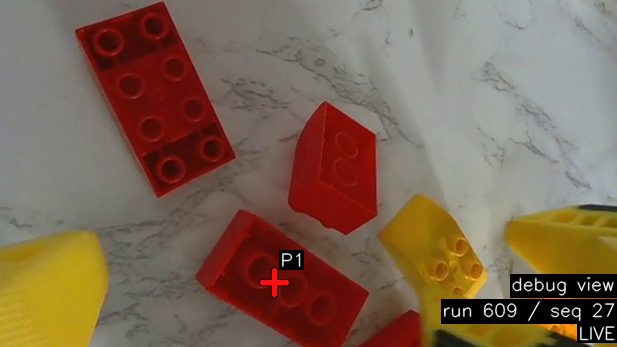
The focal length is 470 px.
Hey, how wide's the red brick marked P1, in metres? 0.032 metres
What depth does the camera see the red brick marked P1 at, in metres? 0.184 metres
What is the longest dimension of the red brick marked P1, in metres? 0.066 metres
